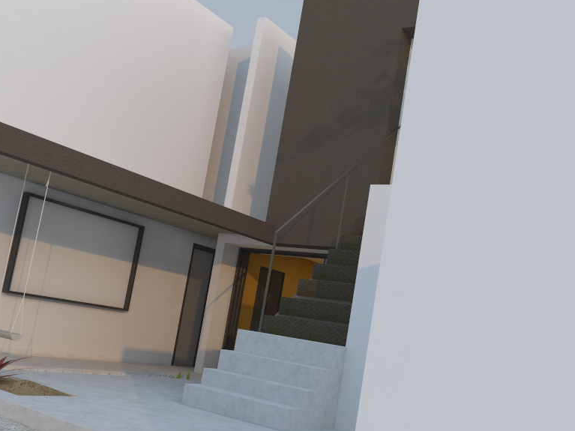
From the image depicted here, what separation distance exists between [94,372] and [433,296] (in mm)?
7564

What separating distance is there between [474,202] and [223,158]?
35.5 feet

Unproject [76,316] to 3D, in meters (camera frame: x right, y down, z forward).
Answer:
(-2.91, 1.40, 9.17)

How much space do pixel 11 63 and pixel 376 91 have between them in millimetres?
4632

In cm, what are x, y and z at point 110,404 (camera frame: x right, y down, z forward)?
(-139, 149, 518)

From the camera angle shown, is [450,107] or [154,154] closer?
[450,107]

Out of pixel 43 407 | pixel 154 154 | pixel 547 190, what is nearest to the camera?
pixel 547 190

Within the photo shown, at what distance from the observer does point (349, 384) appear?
5.78 m

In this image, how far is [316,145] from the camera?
30.7 feet

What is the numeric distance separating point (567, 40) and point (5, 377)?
5.88 metres

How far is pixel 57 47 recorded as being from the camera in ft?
29.1

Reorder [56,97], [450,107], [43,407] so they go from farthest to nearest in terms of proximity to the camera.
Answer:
[56,97], [43,407], [450,107]

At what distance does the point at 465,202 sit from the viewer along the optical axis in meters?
1.26

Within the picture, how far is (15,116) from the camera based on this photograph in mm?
8400

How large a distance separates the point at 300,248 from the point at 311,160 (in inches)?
49.9

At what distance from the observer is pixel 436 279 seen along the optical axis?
1252 mm

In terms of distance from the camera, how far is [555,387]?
108 cm

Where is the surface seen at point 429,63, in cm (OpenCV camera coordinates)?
(29, -31, 138)

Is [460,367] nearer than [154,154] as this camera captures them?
Yes

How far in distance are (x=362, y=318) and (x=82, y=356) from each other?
16.4 ft

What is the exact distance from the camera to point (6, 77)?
8305 millimetres

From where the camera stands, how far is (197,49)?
10910 mm

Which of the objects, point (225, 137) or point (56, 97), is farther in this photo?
point (225, 137)
